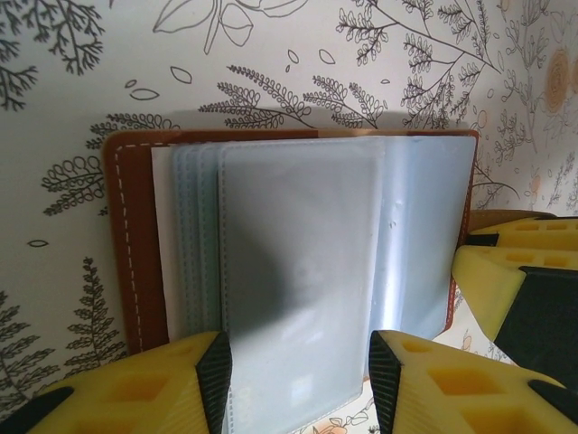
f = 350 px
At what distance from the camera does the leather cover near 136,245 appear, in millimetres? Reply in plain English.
The camera is separated from the leather cover near 136,245 by 83 mm.

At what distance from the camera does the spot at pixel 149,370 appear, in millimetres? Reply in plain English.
The camera is separated from the spot at pixel 149,370 by 71 mm.

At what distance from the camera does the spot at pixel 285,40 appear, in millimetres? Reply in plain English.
The camera is separated from the spot at pixel 285,40 by 100 mm.

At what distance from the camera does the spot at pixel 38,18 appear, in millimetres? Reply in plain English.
The camera is separated from the spot at pixel 38,18 by 67 mm.

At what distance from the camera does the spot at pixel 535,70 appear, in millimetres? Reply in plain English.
The camera is separated from the spot at pixel 535,70 by 201 mm.

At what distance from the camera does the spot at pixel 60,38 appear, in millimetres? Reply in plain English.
The camera is separated from the spot at pixel 60,38 by 69 mm.

